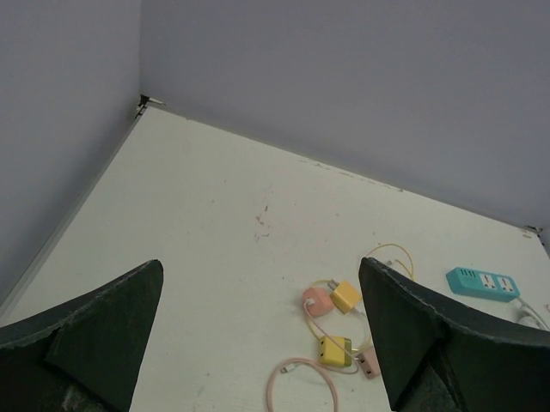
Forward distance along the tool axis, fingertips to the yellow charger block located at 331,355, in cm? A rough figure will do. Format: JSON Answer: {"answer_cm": 9}
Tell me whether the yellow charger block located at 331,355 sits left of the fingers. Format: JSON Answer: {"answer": false}
